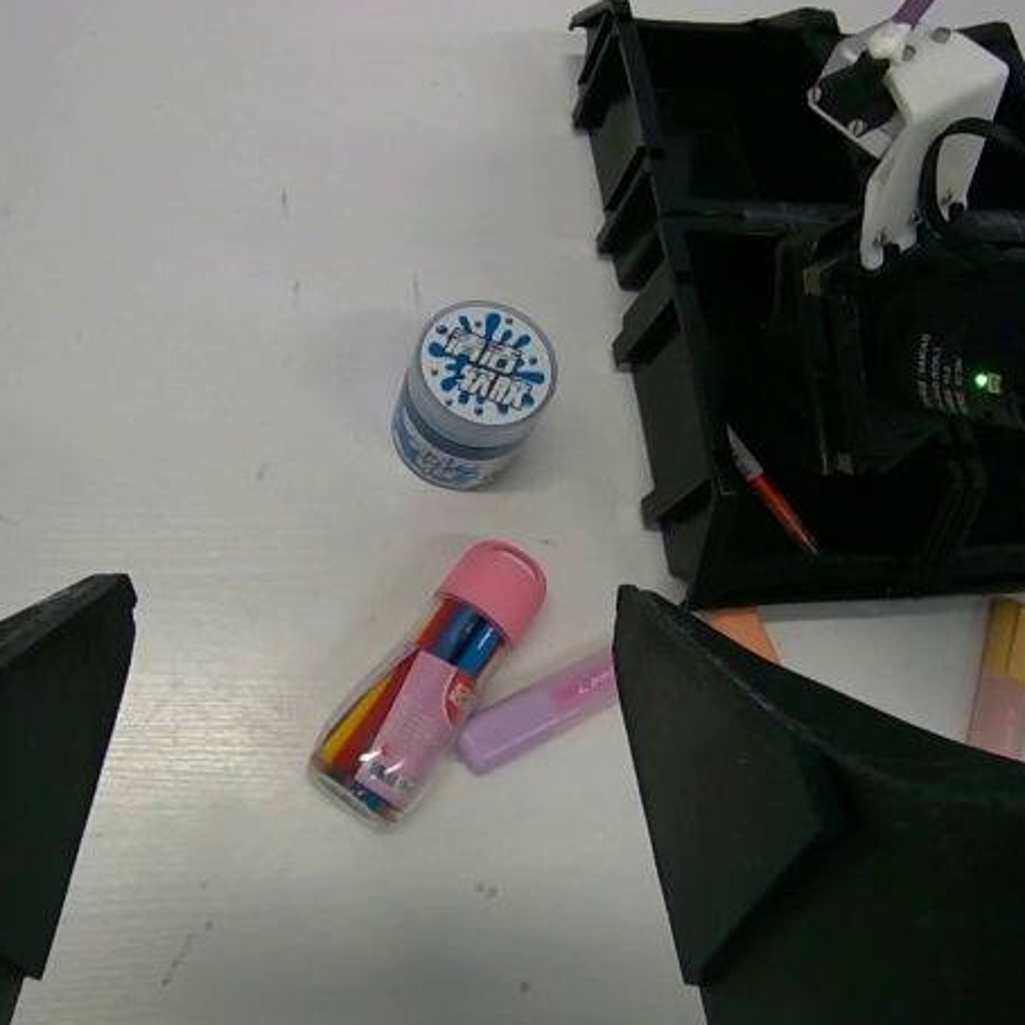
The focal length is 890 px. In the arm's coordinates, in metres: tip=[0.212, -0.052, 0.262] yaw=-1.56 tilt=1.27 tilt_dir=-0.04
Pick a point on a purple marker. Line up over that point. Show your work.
Purple marker: at (542, 710)
Spot straight below the gripper: (297, 758)
Gap right in the image ≈ 0.105 m
Gap up in the image ≈ 0.021 m
Image right, in the arm's axes = (cos(yaw), sin(yaw)) = (cos(-1.56), sin(-1.56)) = (0.011, -1.000)
Image up, in the arm's axes = (-sin(yaw), cos(yaw)) = (1.000, 0.011)
Move = gap right · image right + gap up · image up = 0.105 · (0.011, -1.000) + 0.021 · (1.000, 0.011) = (0.022, -0.105) m
New position = tip + move = (0.212, -0.052) + (0.022, -0.105) = (0.234, -0.157) m
Length of the move = √(0.022² + (-0.105)²) = 0.107 m
Lined up before moving (within 0.02 m)? 0.107 ≥ 0.02, so no
